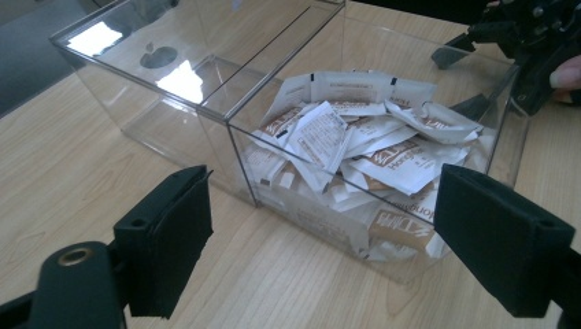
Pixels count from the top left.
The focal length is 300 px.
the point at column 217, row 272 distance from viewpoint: 229 millimeters.
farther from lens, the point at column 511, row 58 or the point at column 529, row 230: The point at column 511, row 58.
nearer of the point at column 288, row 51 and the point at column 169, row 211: The point at column 169, row 211.
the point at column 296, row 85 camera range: 249 millimeters.
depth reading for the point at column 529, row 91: 233 millimeters.
